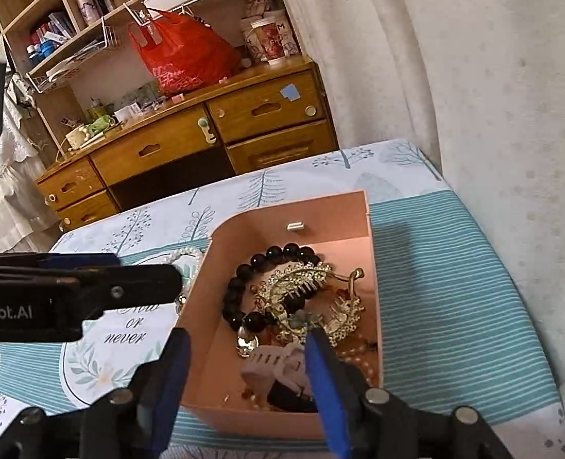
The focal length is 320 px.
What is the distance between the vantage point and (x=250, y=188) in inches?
16.93

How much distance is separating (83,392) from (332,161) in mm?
404

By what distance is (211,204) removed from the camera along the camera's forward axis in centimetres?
42.7

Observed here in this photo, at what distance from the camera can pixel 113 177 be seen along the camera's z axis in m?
1.054

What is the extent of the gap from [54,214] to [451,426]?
1611 millimetres

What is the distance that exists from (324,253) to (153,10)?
1.127 meters

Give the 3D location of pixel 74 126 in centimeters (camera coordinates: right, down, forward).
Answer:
(-102.8, -54.6, 128.5)

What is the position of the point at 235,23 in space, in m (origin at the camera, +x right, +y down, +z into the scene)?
(-0.180, -0.913, 1.165)

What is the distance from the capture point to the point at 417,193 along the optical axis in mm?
316

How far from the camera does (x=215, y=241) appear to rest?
266mm

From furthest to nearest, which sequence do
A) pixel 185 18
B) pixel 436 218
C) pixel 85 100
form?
pixel 85 100 > pixel 185 18 > pixel 436 218

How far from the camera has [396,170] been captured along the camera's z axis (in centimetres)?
36.2

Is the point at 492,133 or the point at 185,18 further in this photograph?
the point at 185,18

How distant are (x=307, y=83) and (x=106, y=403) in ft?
3.135

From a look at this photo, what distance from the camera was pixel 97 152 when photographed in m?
0.996

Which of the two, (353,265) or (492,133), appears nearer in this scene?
(492,133)

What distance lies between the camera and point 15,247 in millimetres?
1108

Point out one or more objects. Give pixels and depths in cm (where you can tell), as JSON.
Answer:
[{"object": "tray", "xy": [288, 423], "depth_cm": 14.2}, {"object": "white clip", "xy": [276, 362], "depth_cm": 14.1}, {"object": "black bracelet", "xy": [240, 283]}, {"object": "gold comb", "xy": [306, 287], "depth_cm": 21.9}]
